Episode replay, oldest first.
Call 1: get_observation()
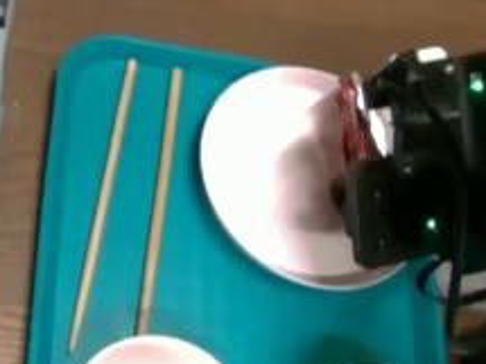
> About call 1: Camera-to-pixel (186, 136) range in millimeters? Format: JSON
{"result_mm": 579}
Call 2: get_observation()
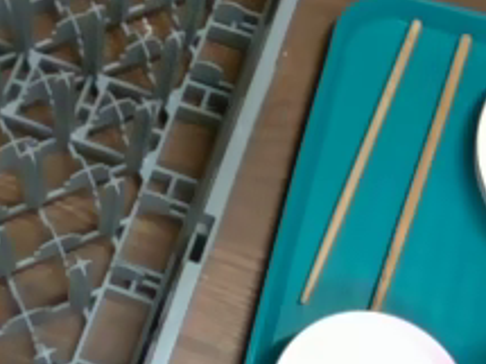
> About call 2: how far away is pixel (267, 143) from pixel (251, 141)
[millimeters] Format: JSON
{"result_mm": 11}
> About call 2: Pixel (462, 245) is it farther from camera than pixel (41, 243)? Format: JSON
{"result": true}
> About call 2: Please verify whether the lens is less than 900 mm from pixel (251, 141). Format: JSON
{"result": true}
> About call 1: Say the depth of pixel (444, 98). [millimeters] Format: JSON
{"result_mm": 440}
